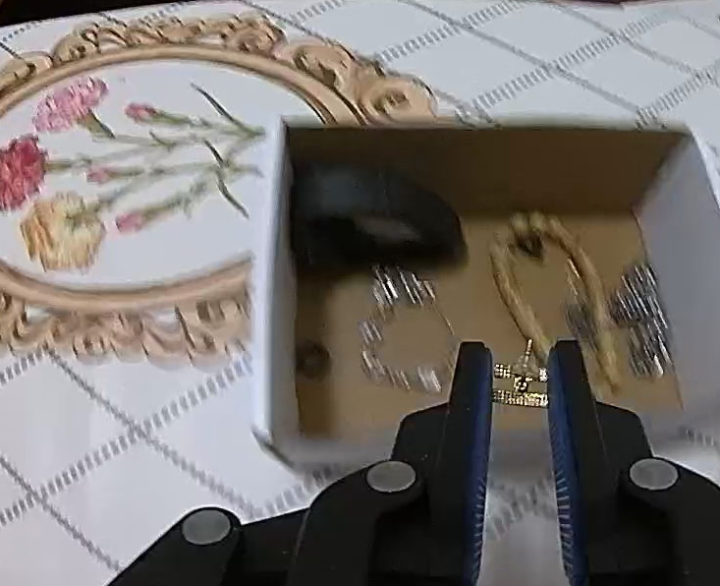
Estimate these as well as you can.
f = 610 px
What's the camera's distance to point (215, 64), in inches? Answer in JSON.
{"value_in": 13}
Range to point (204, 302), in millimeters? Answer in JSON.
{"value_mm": 272}
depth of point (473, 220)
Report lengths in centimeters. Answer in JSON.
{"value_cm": 28}
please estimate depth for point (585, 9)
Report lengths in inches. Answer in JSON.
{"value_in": 14}
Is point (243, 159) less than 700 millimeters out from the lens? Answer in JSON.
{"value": true}
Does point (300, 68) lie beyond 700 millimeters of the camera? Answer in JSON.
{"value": false}
